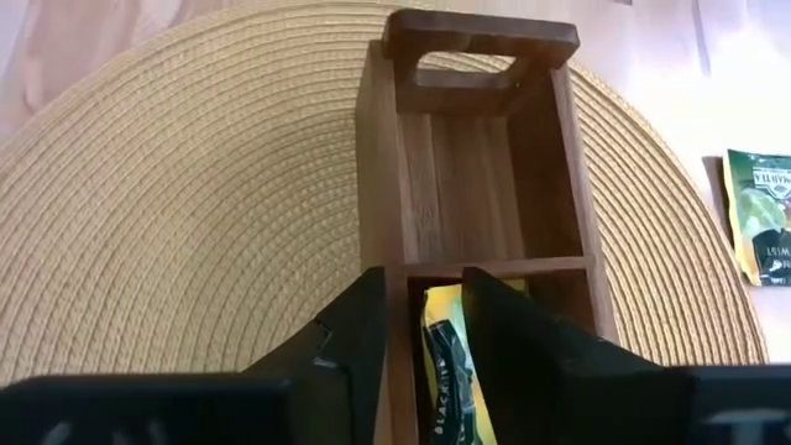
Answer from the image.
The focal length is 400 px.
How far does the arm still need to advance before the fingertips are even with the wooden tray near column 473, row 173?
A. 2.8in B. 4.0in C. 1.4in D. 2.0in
A.
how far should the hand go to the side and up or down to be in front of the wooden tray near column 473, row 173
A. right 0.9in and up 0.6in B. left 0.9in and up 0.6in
A.
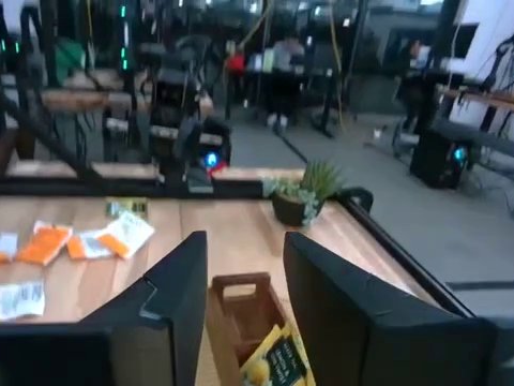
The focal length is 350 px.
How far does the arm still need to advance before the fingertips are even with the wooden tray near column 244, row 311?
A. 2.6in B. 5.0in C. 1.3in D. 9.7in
D.
